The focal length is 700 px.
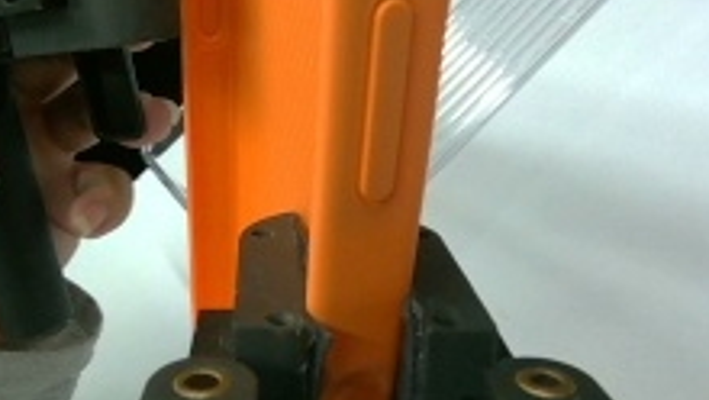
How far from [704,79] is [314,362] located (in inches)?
10.25

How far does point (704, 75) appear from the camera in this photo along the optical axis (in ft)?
0.926

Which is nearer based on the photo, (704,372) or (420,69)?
(420,69)

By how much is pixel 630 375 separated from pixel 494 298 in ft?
0.192

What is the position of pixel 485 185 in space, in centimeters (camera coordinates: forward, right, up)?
(30.7, 5.5, 0.6)

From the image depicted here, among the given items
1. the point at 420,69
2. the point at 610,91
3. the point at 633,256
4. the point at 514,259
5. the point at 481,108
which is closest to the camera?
the point at 420,69

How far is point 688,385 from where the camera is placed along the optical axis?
0.677ft

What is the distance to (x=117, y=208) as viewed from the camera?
0.729 ft

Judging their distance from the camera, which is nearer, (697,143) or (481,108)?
(697,143)

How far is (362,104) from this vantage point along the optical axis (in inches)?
2.40

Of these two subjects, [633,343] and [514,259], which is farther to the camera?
[514,259]

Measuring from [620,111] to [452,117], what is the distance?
0.082 meters

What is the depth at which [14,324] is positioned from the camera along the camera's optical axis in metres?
0.221

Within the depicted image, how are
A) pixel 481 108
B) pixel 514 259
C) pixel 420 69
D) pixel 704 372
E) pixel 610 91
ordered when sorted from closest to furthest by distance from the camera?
pixel 420 69, pixel 704 372, pixel 514 259, pixel 610 91, pixel 481 108

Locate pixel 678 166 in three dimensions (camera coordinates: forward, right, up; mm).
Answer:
(260, 112, 11)

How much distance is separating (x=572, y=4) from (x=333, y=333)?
1.072ft

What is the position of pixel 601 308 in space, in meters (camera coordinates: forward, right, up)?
(0.238, 0.080, -0.036)

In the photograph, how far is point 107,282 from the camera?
1.447 ft

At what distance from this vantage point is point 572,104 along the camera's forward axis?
1.021ft

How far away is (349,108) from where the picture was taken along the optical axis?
61 mm

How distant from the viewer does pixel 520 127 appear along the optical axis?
32.1 centimetres

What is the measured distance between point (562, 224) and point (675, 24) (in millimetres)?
107

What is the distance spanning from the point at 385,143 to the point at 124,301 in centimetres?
38.4
